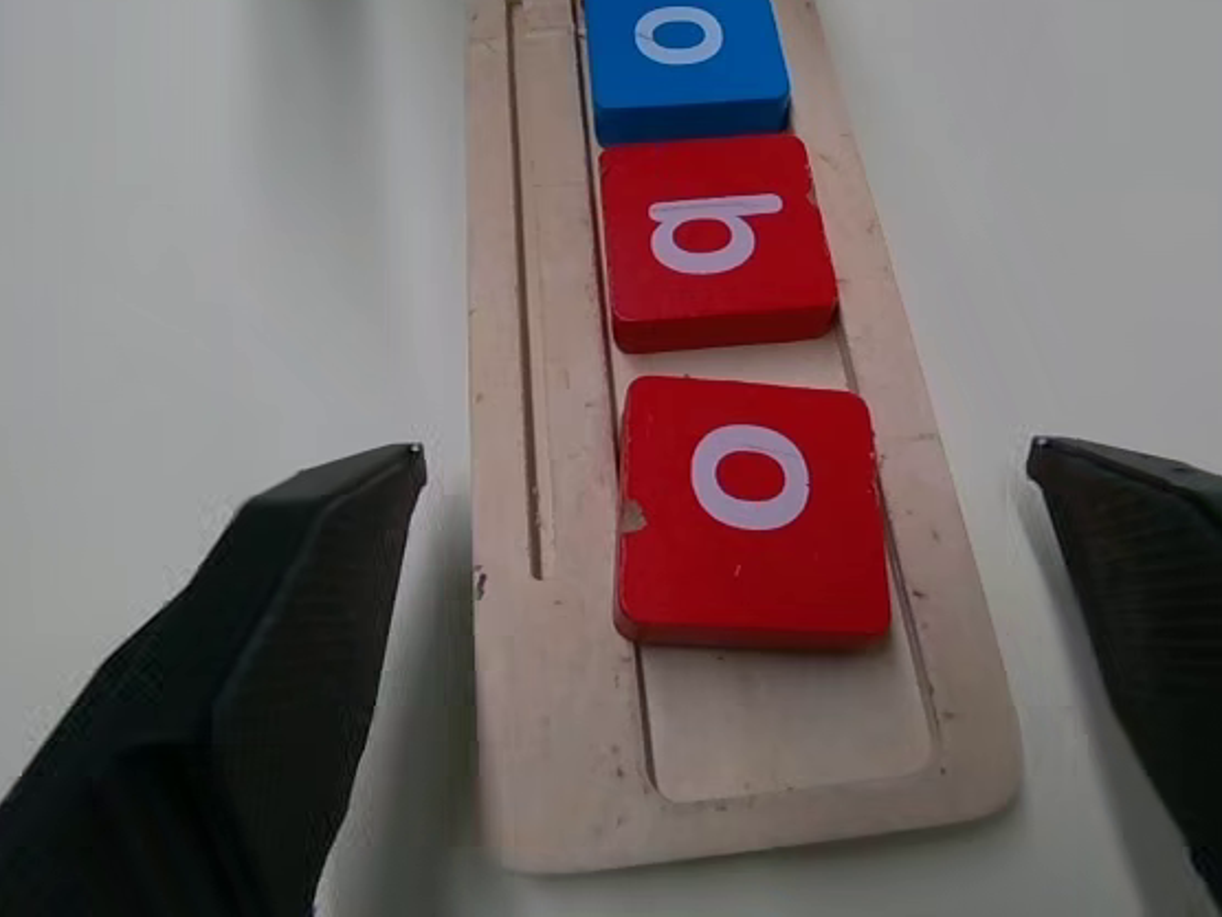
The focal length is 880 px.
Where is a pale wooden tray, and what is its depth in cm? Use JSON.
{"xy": [623, 753], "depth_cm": 8.7}
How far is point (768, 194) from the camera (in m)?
0.12
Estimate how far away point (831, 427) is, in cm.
9.8
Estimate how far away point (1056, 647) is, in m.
0.10
